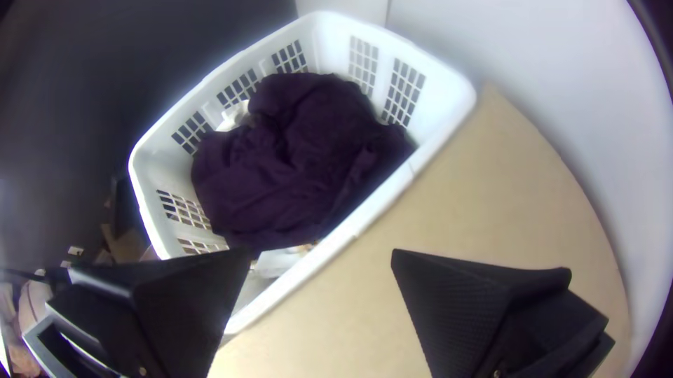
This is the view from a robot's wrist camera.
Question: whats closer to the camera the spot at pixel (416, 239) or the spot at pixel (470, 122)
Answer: the spot at pixel (416, 239)

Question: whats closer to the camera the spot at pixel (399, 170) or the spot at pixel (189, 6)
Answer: the spot at pixel (399, 170)

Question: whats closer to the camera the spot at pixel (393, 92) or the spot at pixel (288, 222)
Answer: the spot at pixel (288, 222)

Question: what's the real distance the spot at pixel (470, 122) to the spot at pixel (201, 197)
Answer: approx. 51.4 centimeters

